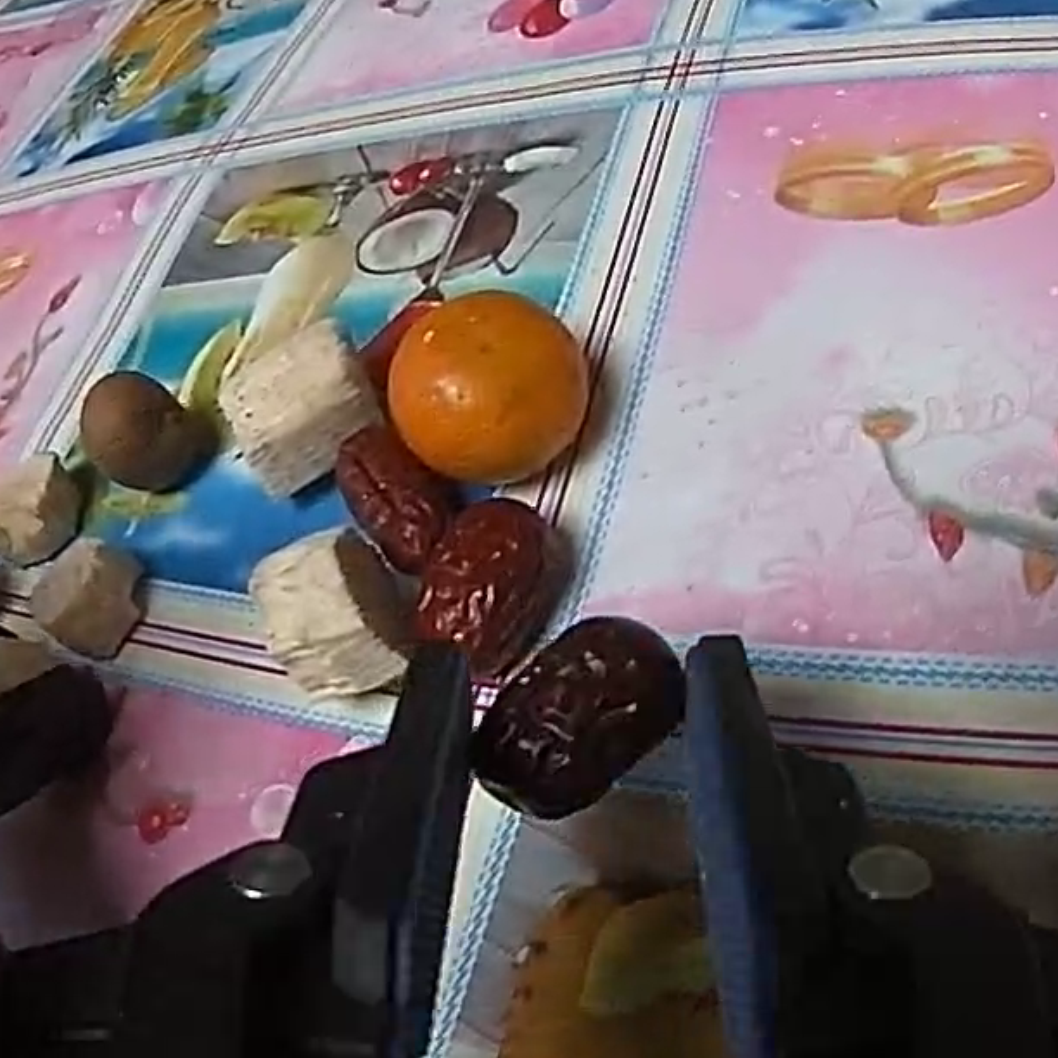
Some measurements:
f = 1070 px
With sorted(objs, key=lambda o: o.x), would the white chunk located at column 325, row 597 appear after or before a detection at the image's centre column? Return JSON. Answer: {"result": "before"}
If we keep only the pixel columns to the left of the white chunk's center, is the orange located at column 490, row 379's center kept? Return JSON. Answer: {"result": "no"}
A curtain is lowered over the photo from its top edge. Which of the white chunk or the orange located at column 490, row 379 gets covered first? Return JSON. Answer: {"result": "the orange"}
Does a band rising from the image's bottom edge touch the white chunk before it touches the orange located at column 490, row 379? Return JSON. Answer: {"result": "yes"}
